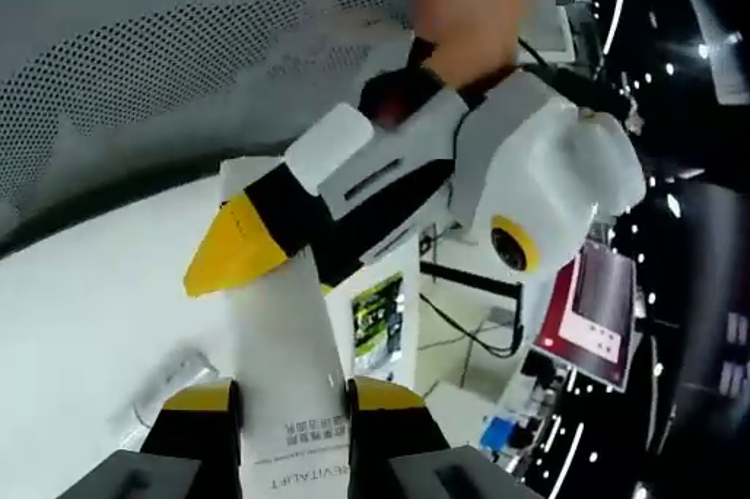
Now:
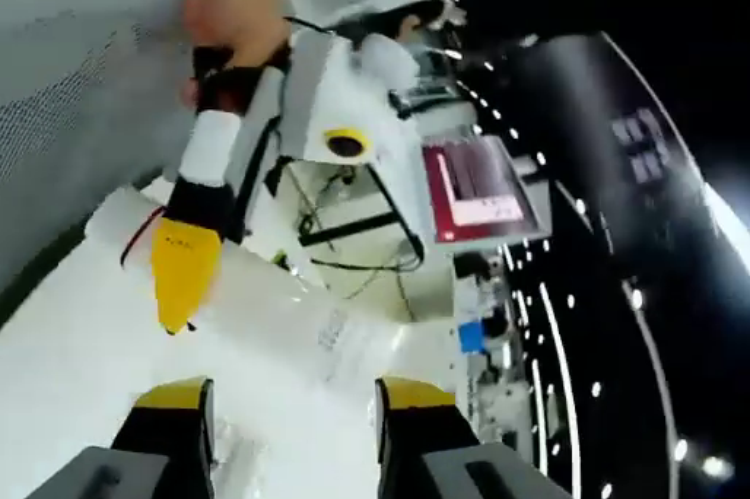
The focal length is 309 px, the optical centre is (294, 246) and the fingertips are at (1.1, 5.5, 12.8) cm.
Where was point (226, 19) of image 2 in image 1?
[447, 13]
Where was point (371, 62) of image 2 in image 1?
[590, 154]
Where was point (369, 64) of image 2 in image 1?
[585, 157]
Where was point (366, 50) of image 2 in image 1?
[591, 135]
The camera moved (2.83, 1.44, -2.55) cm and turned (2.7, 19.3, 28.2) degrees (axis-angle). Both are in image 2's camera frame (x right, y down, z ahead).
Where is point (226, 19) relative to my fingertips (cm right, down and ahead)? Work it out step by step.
Match in image 1: (447, 13)
Lens distortion: too large to triangulate
Estimated depth ≈ 13.9 cm
Right of the camera ≈ -3.9 cm
Down from the camera ≈ -13.1 cm
From the fingertips = (right, down, depth) − fingertips = (-3.9, -13.1, 13.9) − (1.1, 5.5, 12.8) = (-5.0, -18.6, 1.1) cm
Would the fingertips close on that exact spot? no
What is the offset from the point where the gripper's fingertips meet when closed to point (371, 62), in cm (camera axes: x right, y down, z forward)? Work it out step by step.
Match in image 1: (590, 154)
Lens distortion: too large to triangulate
Estimated depth ≈ 14.6 cm
Right of the camera ≈ 4.3 cm
Down from the camera ≈ -10.3 cm
From the fingertips = (right, down, depth) − fingertips = (4.3, -10.3, 14.6) − (1.1, 5.5, 12.8) = (3.2, -15.8, 1.8) cm
Would the fingertips close on that exact spot? no
